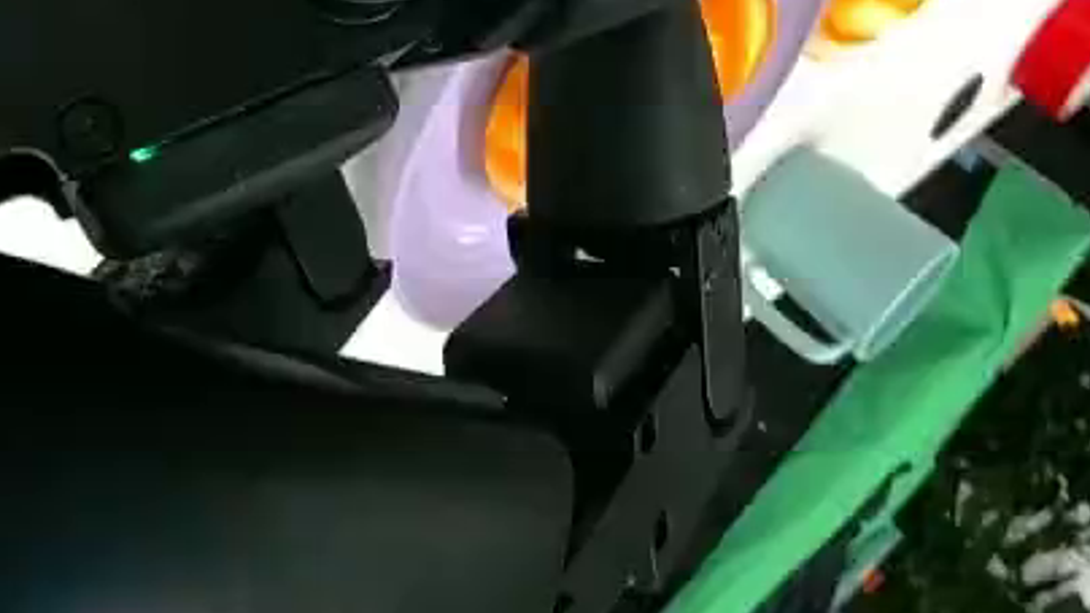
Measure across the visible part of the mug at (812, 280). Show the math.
Physical size ≈ 9.1 cm
Edges: (772, 332), (880, 193)
Size in pixels = √((880 - 772)² + (332 - 193)²) = 176 px
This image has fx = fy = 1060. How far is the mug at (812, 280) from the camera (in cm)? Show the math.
Depth = focal length × physical size / size in pixels = 1060 × 9.1 / 176 = 54.8 cm
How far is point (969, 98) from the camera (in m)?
0.765
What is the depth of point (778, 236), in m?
0.550
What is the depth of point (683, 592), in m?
0.814
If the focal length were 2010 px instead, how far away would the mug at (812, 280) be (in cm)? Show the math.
Depth = focal length × physical size / size in pixels = 2010 × 9.1 / 176 = 103.9 cm
